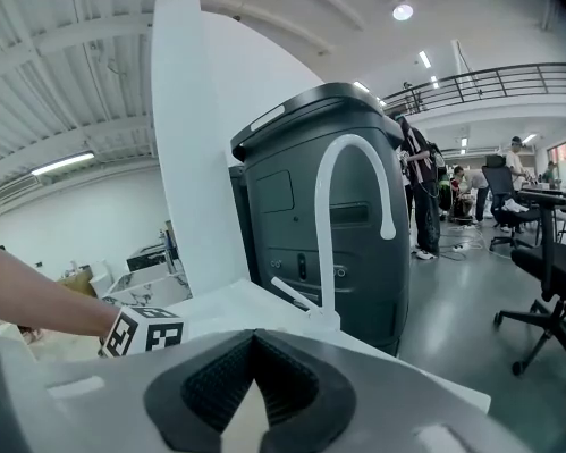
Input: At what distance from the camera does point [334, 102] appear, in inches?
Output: Its depth is about 14.8 in.
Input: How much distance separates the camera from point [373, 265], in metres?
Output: That's 0.435 m.
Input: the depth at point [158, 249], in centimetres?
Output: Close to 156.5 cm.
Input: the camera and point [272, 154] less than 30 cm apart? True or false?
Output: False
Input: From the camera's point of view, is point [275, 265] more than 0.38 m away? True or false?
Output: True
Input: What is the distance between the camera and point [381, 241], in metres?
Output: Point [381, 241] sits about 0.422 m away.
